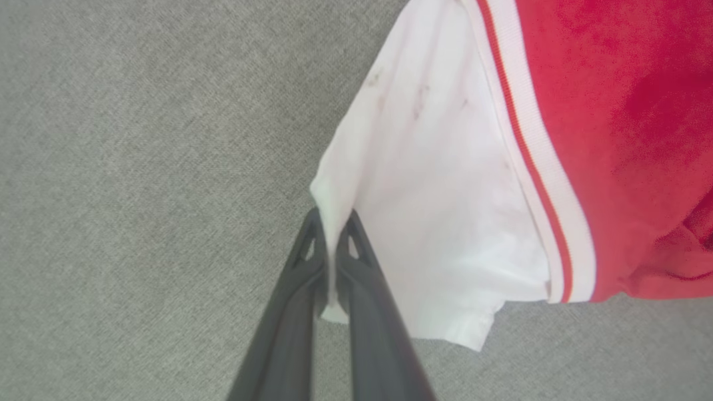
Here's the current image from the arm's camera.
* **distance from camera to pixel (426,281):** 0.155 m
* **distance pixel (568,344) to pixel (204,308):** 0.182 m
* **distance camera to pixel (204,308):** 0.161 m
